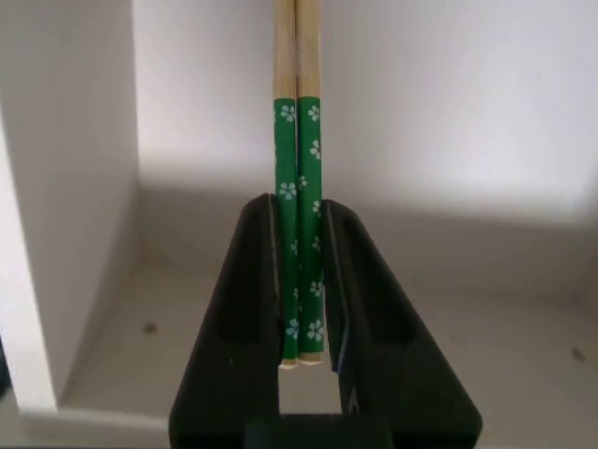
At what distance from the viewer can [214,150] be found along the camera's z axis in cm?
28.7

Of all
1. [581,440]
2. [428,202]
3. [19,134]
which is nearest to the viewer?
[19,134]

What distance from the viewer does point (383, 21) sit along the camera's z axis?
0.264m

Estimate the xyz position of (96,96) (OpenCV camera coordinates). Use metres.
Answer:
(-0.101, -0.064, 0.207)

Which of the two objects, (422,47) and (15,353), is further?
(422,47)

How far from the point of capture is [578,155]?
0.314 m

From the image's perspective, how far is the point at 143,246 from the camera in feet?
1.005

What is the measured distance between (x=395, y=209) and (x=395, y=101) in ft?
0.257

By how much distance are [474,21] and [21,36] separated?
24.6cm

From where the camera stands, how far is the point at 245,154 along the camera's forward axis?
290mm

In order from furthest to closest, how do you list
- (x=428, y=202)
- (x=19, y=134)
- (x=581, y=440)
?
(x=428, y=202) → (x=581, y=440) → (x=19, y=134)

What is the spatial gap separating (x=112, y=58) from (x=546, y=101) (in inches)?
10.83

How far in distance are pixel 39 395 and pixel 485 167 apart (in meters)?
0.307

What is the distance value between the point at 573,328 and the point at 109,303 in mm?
311

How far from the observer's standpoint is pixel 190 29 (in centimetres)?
25.2

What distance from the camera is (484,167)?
31.7cm

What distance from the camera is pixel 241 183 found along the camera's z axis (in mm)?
298

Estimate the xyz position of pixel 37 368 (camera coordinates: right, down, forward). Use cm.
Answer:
(-11.7, 6.4, 18.3)

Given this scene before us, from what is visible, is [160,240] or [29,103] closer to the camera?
[29,103]

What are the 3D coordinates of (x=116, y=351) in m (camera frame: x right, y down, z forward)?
(-0.099, 0.069, 0.226)

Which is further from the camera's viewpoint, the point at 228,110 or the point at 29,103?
the point at 228,110

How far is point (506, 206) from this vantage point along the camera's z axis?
12.84 inches
